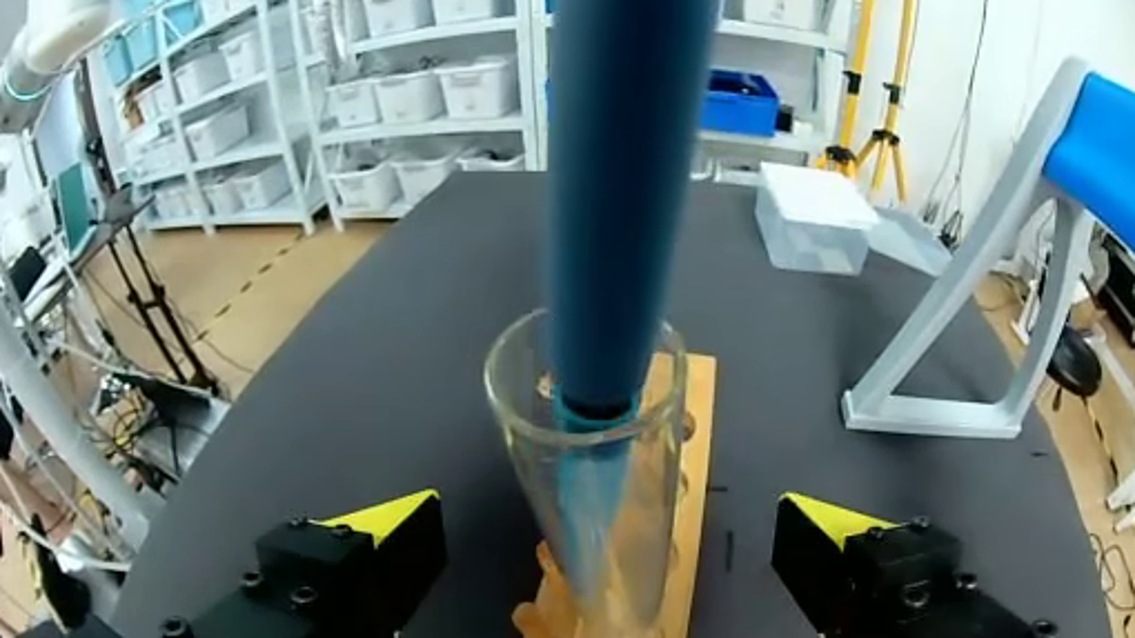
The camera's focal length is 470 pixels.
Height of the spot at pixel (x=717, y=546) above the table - 0.0 cm
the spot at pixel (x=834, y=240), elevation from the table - 3.9 cm
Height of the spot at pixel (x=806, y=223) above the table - 5.4 cm
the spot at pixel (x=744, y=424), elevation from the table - 0.0 cm
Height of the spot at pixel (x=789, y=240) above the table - 3.3 cm
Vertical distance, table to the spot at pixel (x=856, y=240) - 4.2 cm
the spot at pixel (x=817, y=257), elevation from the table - 1.9 cm
